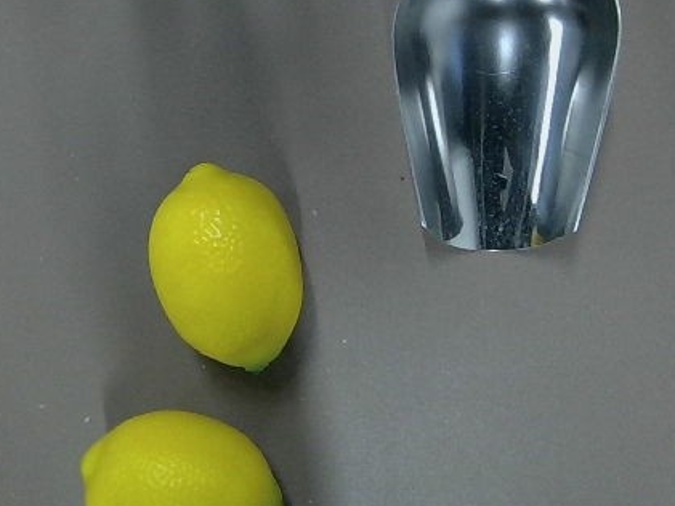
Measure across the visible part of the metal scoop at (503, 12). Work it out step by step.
Actual span: about 9.4 cm
Opposite edges: (396, 12), (619, 12)
Span in the image = 619 - 396 = 223 px
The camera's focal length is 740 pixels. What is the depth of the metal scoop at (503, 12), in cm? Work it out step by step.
Distance = focal length * actual span / span in the image = 740 * 9.4 / 223 = 31.2 cm
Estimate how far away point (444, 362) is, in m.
0.353
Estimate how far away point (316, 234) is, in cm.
36.1
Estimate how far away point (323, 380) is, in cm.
35.8
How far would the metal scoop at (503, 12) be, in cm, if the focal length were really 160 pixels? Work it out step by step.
Distance = focal length * actual span / span in the image = 160 * 9.4 / 223 = 6.7 cm
